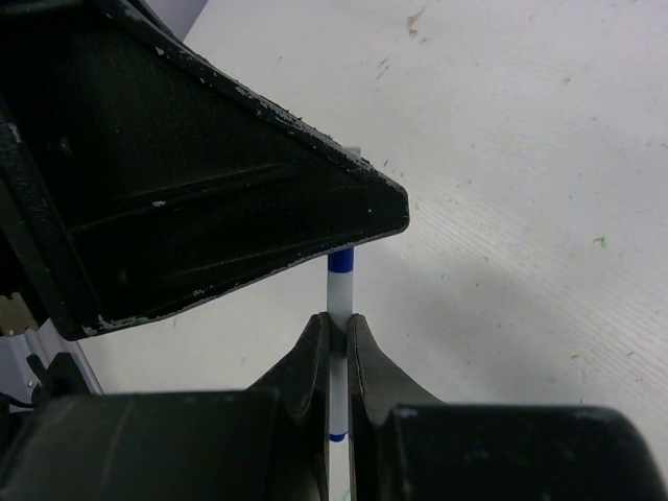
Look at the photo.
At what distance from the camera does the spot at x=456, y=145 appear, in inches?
12 inches, roughly.
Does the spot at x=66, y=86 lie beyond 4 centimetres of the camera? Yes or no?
Yes.
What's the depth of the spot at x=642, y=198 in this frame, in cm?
The depth is 23 centimetres.
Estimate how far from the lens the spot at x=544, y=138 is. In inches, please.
I'd estimate 11 inches.
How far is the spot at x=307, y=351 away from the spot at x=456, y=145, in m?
They're about 0.24 metres apart.
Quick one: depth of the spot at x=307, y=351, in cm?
I'd estimate 11 centimetres.
